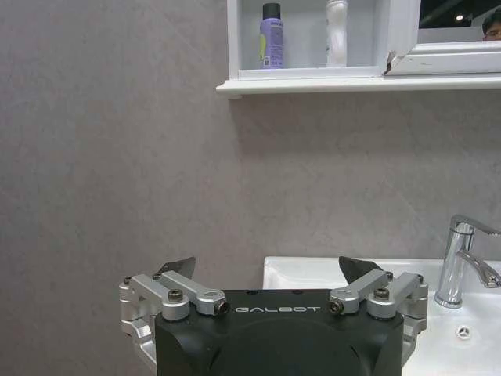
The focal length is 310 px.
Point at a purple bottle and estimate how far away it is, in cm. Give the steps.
Position in the image: (272, 25)
Edge pixels: (260, 36), (282, 36)
Size in pixels = 282 − 260 = 22 px
Actual size ≈ 4.2 cm
Distance from the camera = focal length × actual size ÷ size in pixels = 310 × 4.2 ÷ 22 = 59.2 cm
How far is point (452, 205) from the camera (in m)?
0.679
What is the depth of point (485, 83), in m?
0.513
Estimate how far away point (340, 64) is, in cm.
56.8
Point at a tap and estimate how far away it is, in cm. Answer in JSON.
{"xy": [462, 231], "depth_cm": 59.6}
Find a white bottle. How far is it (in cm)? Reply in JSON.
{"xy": [337, 55], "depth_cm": 56.7}
